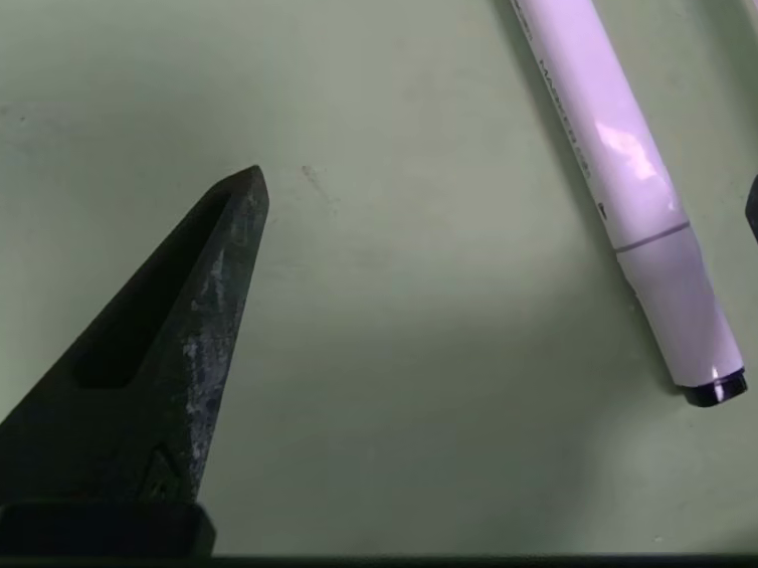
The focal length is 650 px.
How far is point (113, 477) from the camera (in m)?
0.07
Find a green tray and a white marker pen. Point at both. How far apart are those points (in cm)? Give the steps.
Green tray: at (116, 46), depth ≈ 15.0 cm
White marker pen: at (586, 115), depth ≈ 14.2 cm
Gap in the image plane ≈ 10.9 cm
Depth gap = 15.0 - 14.2 = 0.8 cm
Straight-line distance = √(gap in the image plane² + depth gap²) = √(10.9² + 0.8²) = 10.9 cm
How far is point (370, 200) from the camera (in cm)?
14.9
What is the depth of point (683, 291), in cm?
13.7
